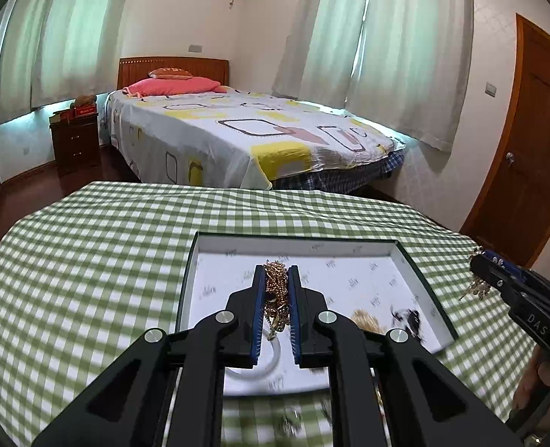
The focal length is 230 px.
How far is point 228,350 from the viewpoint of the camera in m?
0.063

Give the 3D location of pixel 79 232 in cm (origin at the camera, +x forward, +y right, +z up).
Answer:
(28.8, -33.3, -1.8)

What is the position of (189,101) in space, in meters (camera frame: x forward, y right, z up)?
(1.208, -0.532, 0.750)

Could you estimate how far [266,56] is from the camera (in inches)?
77.47

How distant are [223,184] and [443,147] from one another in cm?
148.1

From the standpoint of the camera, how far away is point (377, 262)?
1.166 feet

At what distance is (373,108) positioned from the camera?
1.436 m

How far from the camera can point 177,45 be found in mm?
1746

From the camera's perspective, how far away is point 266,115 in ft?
3.230

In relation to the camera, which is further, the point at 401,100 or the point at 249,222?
the point at 401,100

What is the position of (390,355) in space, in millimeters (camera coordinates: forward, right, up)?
(54, 34, -40)

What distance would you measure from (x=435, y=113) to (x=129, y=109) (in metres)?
1.969

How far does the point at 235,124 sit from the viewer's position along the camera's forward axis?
0.704 m

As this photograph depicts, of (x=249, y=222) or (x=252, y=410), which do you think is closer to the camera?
(x=252, y=410)

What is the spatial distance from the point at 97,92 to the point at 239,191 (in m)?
2.048

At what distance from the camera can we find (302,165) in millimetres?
633

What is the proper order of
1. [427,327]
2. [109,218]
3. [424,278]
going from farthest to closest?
[109,218] → [424,278] → [427,327]

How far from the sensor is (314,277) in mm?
311

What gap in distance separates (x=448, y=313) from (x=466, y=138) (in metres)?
1.528

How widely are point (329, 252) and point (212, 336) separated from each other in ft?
0.994

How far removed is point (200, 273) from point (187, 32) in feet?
8.869

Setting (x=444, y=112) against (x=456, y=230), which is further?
(x=456, y=230)

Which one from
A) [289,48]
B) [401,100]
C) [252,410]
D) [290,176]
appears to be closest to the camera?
[252,410]
